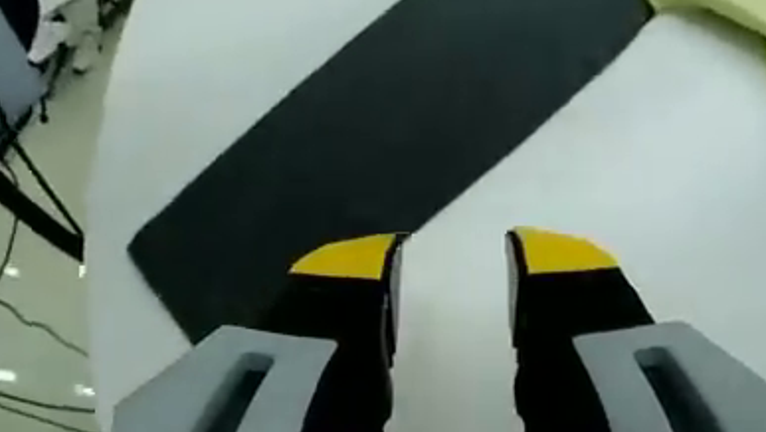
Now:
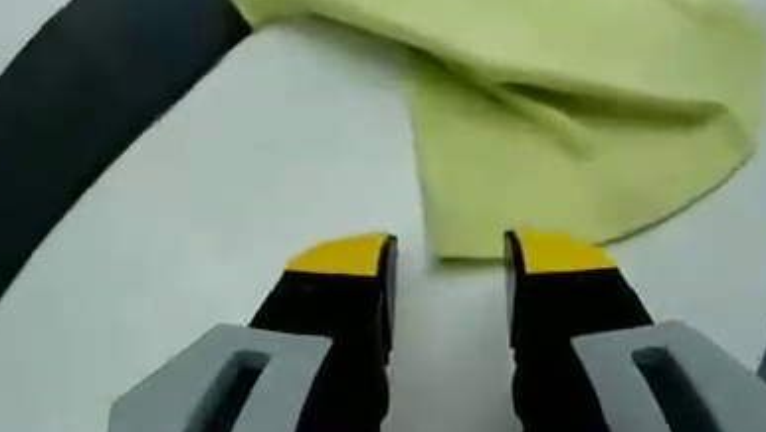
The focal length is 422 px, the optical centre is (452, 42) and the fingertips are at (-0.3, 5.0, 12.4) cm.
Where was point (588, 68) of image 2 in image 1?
out of view
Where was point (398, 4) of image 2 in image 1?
[763, 11]
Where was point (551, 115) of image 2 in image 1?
out of view
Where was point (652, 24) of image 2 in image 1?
out of view
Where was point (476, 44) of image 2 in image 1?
out of view
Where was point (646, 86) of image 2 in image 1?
out of view
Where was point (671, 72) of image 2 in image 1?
out of view
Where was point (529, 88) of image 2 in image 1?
out of view
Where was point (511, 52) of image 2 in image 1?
out of view
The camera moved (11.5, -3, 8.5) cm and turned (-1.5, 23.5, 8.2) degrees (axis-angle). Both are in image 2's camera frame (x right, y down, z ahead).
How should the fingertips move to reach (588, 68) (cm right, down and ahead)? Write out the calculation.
Same point in image 1: out of view, so can't triangulate
Estimated depth ≈ 18.8 cm
Right of the camera ≈ 6.3 cm
Down from the camera ≈ 1.2 cm
From the fingertips = (right, down, depth) - fingertips = (6.3, 1.2, 18.8) - (-0.3, 5.0, 12.4) = (6.6, -3.8, 6.4) cm
Between the fingers? no
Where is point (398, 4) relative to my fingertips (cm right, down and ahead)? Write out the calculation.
Same point in image 1: (763, 11)
Lens distortion: too large to triangulate
Estimated depth ≈ 18.2 cm
Right of the camera = (x - centre x) * depth / focal length = (398 - 452) * 18.2 / 422 = -2.3 cm
Down from the camera = (y - centre y) * depth / focal length = (4 - 42) * 18.2 / 422 = -1.6 cm
From the fingertips = (right, down, depth) - fingertips = (-2.3, -1.6, 18.2) - (-0.3, 5.0, 12.4) = (-2.0, -6.6, 5.8) cm
Between the fingers? no
